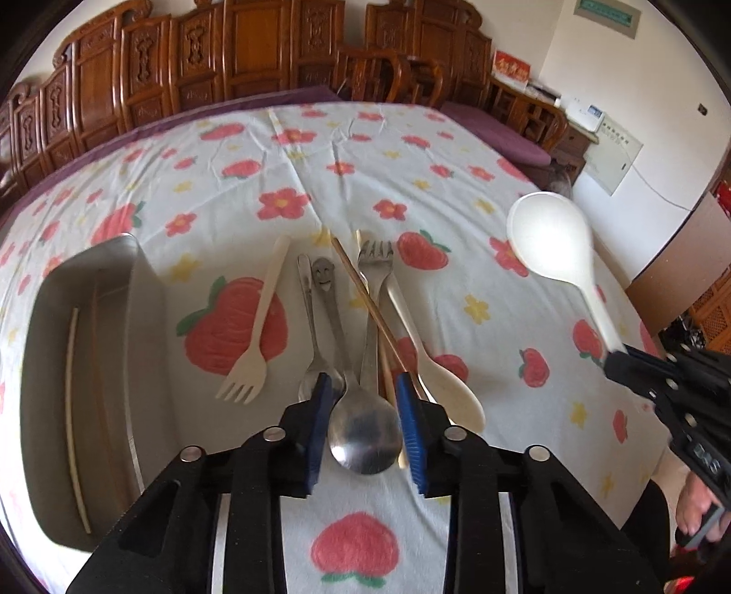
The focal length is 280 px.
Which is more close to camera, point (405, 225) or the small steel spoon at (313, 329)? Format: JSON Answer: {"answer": "small steel spoon at (313, 329)"}
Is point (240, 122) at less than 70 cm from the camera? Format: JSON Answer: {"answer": true}
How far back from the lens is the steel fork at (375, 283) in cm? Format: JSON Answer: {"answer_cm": 21.4}
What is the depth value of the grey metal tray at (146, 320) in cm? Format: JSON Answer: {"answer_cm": 13.9}
